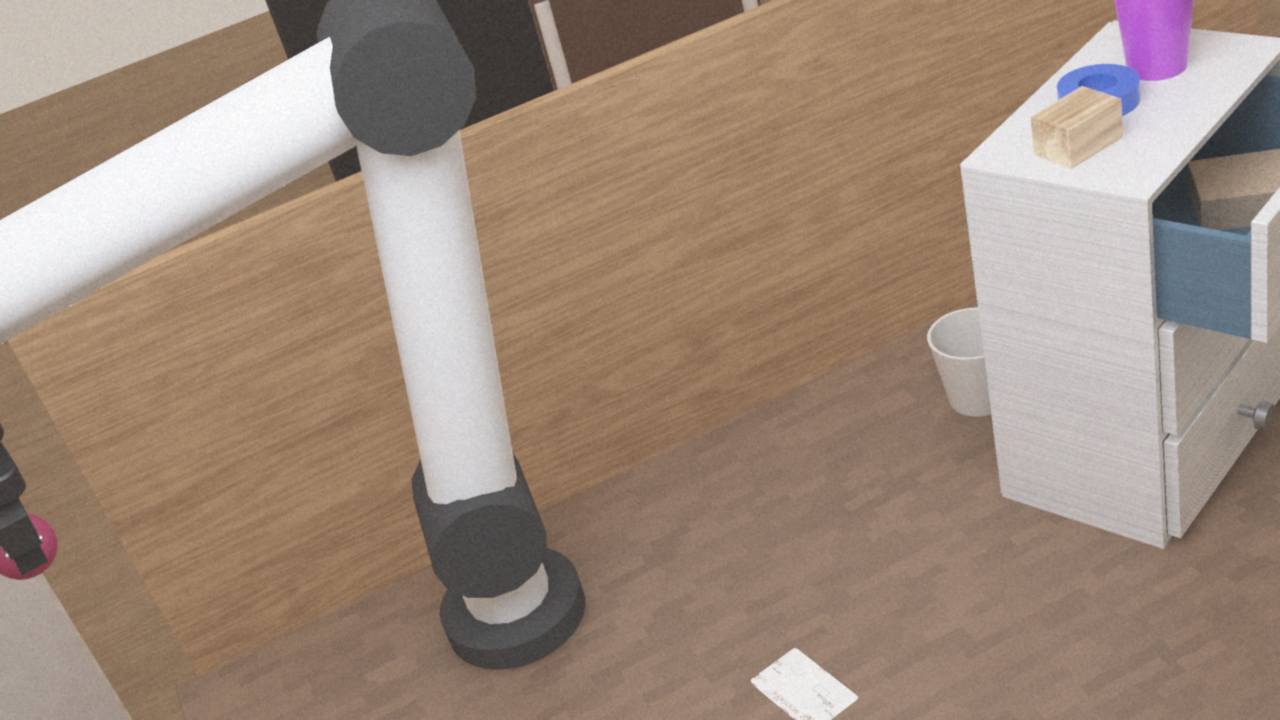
As the crow flies, the block near [1077, 127] to pixel [701, 408] is 3ft.
The distance of pixel [488, 269] from the card near [803, 688] is about 2ft.
Measured from the camera, the closer of the block near [1077, 127] and pixel [854, 262] is the block near [1077, 127].
The distance from pixel [414, 565] to pixel [854, 262] is 2ft.
In camera coordinates, the card near [803, 688] has a depth of 4ft.
